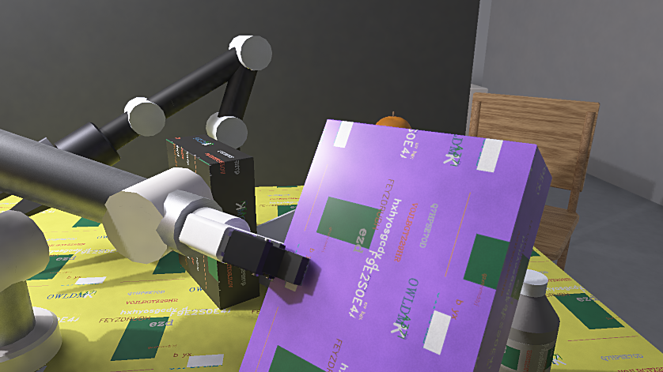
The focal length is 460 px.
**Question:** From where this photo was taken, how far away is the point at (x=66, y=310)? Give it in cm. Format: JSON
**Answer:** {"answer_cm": 60.5}

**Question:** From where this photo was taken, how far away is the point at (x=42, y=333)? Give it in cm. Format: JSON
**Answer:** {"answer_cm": 50.3}

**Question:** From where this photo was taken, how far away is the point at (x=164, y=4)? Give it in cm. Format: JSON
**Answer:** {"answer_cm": 93.4}

